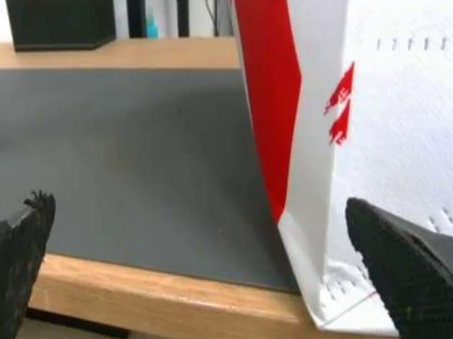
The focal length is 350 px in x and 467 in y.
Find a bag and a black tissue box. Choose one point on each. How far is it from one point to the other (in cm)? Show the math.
Bag: pixel (378, 50), depth ≈ 17.1 cm
Black tissue box: pixel (65, 17), depth ≈ 75.2 cm
Gap in the image plane ≈ 41.2 cm
Depth gap = 75.2 − 17.1 = 58.1 cm
Straight-line distance = √(gap in the image plane² + depth gap²) = √(41.2² + 58.1²) = 71.2 cm
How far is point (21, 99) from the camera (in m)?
0.52
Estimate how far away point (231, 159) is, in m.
0.33
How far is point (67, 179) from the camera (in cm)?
32.3
